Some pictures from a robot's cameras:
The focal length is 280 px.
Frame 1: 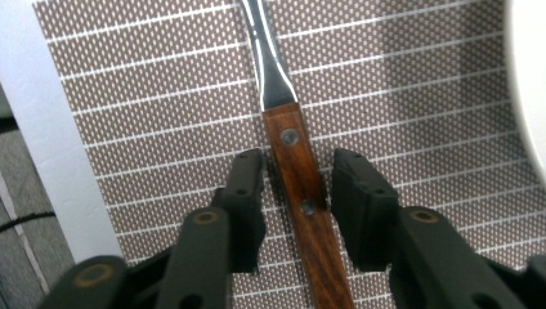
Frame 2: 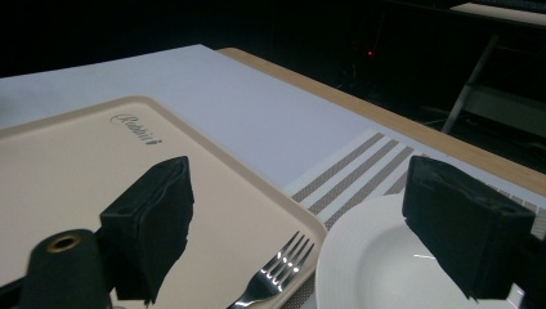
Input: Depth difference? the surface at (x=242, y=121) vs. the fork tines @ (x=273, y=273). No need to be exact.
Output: approx. 0.20 m
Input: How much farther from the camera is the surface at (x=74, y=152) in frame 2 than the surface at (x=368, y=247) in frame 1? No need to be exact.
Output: 0.26 m
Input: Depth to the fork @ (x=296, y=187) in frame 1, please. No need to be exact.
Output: approx. 0.09 m
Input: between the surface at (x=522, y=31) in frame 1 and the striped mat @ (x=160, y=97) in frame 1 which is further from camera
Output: the striped mat @ (x=160, y=97) in frame 1
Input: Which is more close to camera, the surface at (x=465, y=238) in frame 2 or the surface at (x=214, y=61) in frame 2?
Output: the surface at (x=465, y=238) in frame 2
